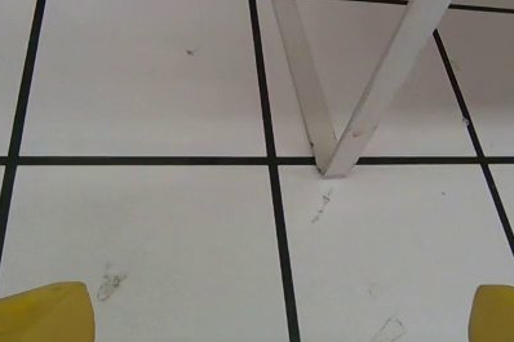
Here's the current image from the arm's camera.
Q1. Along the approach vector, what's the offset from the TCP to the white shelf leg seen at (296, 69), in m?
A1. about 0.16 metres

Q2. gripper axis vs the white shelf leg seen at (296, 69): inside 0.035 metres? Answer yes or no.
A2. yes

